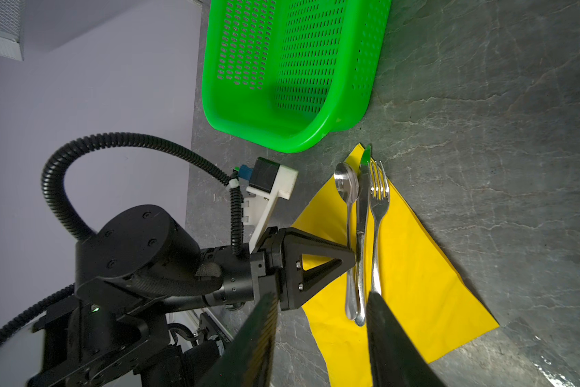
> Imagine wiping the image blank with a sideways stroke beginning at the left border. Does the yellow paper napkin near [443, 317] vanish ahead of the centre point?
No.
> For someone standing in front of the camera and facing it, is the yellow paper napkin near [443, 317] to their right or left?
Left.
